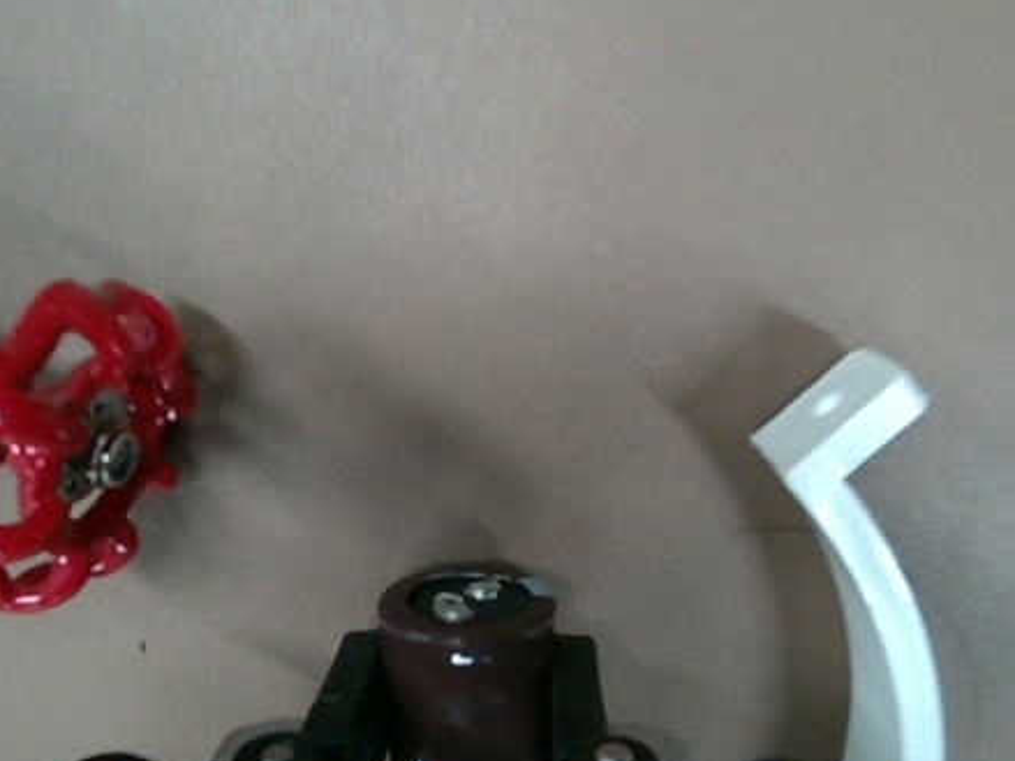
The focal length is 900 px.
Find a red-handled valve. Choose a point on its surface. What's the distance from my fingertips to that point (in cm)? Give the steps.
Where the fingertips would meet: at (466, 718), depth: about 16.4 cm
Red-handled valve: at (77, 438), depth: about 12.4 cm
Forward = object depth - fingertip depth = 12.4 - 16.4 = -4.0 cm
Right of the fingertips: about -5.2 cm
Down from the fingertips: about -5.4 cm
Distance = sqrt(forward^2 + right^2 + down^2) = sqrt((-4.0)^2 + (-5.2)^2 + (-5.4)^2) = 8.5 cm
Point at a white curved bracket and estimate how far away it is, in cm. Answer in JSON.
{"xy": [868, 399], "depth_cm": 14.4}
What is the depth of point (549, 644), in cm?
14.4
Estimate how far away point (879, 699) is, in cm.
16.0
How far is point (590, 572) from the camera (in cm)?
16.8
